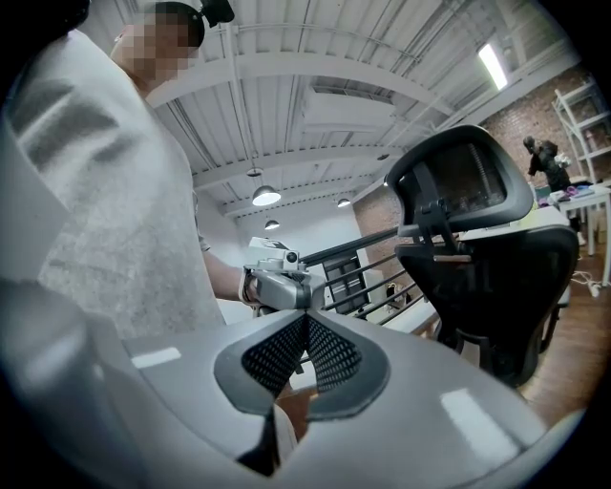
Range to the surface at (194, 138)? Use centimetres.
Approximately 153.6 centimetres.
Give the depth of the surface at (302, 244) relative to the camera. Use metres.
Its depth is about 5.841 metres.
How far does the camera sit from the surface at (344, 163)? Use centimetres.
About 394.8 centimetres from the camera.
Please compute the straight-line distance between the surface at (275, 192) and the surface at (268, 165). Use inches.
I'd say 32.1 inches.
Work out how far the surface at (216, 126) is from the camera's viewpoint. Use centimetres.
156.0 centimetres.
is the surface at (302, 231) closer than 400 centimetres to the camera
No
